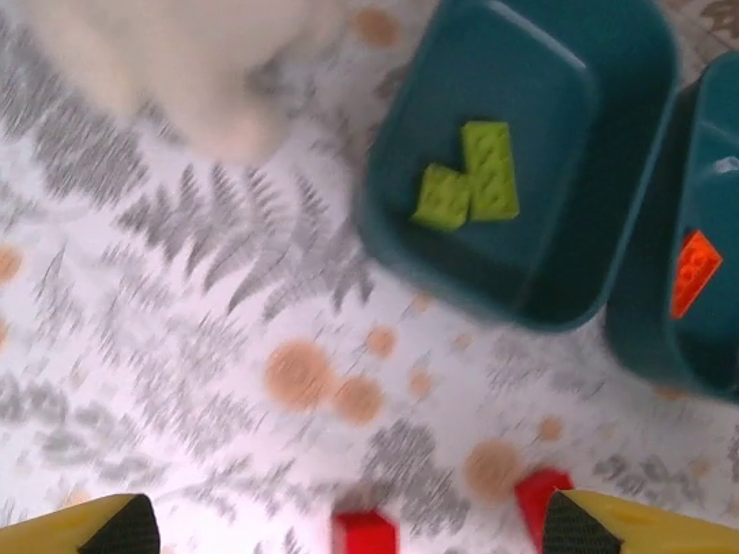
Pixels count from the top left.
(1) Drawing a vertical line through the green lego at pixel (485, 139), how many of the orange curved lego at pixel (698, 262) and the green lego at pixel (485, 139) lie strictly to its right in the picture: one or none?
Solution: One.
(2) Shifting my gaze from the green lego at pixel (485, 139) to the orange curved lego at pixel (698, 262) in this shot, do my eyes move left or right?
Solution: Right.
